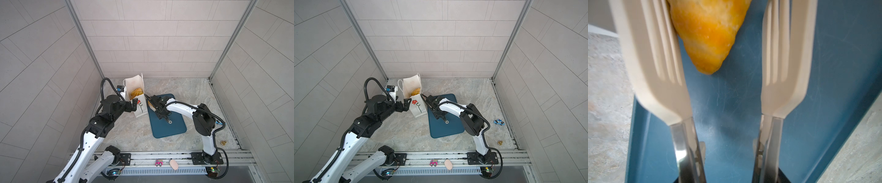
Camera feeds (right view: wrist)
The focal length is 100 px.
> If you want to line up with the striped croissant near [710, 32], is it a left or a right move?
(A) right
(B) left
B
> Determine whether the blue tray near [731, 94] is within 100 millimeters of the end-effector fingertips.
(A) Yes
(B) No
A
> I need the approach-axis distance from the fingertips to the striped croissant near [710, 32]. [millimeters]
15 millimeters.
